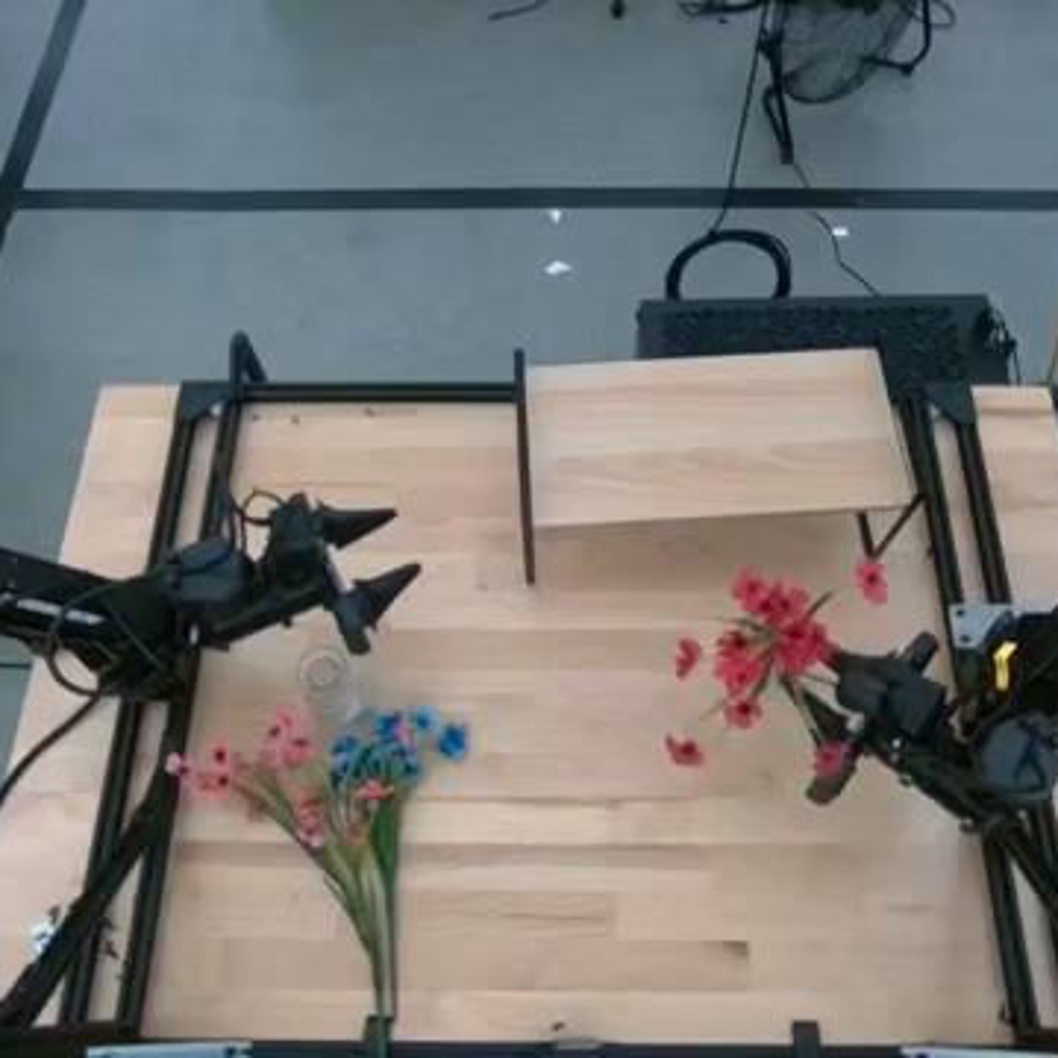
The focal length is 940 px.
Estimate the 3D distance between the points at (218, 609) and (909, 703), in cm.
59.3
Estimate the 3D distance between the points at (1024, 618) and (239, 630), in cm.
75.3
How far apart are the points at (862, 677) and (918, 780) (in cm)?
9.9
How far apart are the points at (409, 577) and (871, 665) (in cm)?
43.7
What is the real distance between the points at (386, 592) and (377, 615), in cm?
2.7
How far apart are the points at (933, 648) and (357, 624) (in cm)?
51.7
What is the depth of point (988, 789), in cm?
72.9
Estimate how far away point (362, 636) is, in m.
0.868
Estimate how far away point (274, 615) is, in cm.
89.6
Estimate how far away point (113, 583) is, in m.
0.845
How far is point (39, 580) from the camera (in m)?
0.785
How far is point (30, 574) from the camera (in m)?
0.780
